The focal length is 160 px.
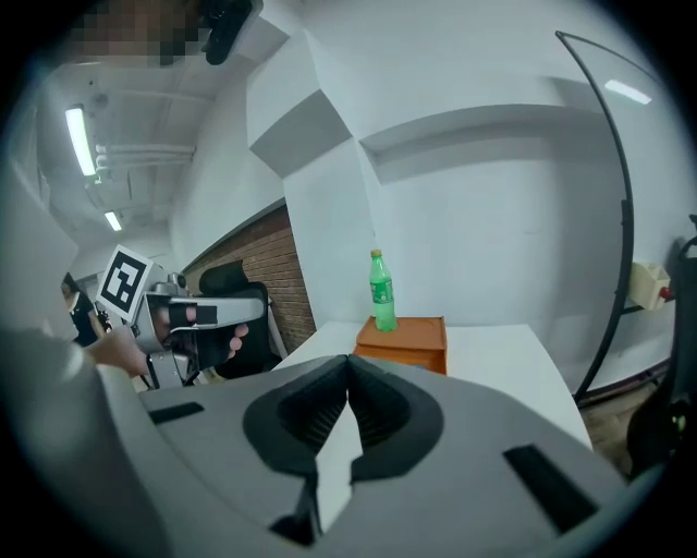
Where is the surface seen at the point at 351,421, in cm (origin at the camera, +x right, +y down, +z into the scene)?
(0.4, 30.0, 27.3)

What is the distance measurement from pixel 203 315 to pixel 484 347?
0.60m

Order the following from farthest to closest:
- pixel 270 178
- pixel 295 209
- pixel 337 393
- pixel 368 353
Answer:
pixel 270 178 > pixel 295 209 > pixel 368 353 > pixel 337 393

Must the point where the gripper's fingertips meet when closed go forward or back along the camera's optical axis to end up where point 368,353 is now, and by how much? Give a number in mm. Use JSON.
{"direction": "forward", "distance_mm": 329}

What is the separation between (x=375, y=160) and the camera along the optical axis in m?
0.63

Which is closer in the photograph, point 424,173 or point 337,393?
point 337,393

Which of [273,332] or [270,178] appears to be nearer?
[270,178]

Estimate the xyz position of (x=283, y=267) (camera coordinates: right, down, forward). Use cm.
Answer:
(-47.3, -6.1, 113.2)

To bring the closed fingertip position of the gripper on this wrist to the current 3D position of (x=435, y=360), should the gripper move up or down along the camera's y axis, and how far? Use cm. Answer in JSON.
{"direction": "down", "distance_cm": 16.6}

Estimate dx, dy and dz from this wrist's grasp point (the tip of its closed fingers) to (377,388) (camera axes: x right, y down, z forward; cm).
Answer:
(2.2, 0.6, -3.2)

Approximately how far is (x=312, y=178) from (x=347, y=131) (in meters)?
0.23

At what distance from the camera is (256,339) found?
78.4cm

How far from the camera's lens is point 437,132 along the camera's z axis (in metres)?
0.47

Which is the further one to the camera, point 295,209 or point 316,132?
point 295,209

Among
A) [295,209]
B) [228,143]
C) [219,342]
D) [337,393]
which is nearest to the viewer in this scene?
[337,393]

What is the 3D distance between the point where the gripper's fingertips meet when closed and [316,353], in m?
0.48

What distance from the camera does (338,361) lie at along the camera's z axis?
0.318ft

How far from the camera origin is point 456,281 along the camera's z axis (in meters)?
0.62

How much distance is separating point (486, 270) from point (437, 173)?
0.44m

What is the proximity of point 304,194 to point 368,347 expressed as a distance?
64.0cm

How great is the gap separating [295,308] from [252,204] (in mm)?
797

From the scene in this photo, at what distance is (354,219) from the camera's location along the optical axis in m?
0.58

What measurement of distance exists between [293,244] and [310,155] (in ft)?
1.90

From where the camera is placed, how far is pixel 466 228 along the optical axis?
552mm

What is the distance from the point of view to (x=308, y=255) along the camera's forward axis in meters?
0.73

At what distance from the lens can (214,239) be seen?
137.0 centimetres

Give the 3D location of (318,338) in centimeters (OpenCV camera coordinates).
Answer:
(-12.3, 24.9, 62.4)
